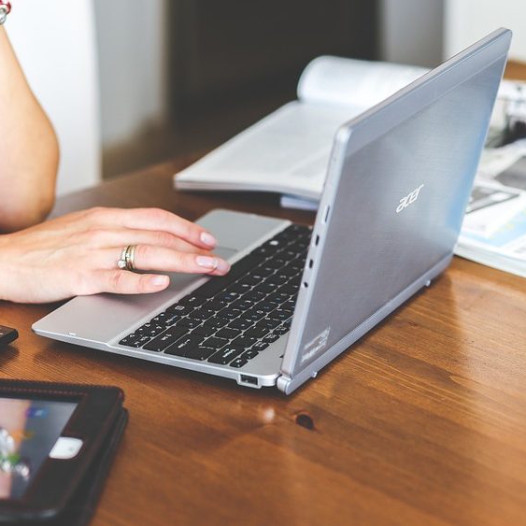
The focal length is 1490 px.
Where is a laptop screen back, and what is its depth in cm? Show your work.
Pixel: (394, 199)
Opposite edges: (296, 373), (501, 31)
Size in pixels = √((501 - 296)² + (373 - 31)²) = 399 px
True size ≈ 24.6 cm
Distance = focal length · true size / size in pixels = 1490 · 24.6 / 399 = 91.9 cm
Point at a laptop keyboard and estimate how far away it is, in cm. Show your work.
Pixel: (233, 306)
Opposite edges: (152, 351), (307, 250)
Size in pixels = √((307 - 152)² + (351 - 250)²) = 185 px
True size ≈ 12.1 cm
Distance = focal length · true size / size in pixels = 1490 · 12.1 / 185 = 97.5 cm
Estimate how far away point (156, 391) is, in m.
0.92
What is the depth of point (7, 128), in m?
1.22
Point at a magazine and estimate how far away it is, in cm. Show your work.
Pixel: (298, 130)
Opposite edges: (178, 188), (423, 68)
Size in pixels = √((423 - 178)² + (188 - 68)²) = 273 px
True size ≈ 23.9 cm
Distance = focal length · true size / size in pixels = 1490 · 23.9 / 273 = 130.4 cm
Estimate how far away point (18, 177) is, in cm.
122.2
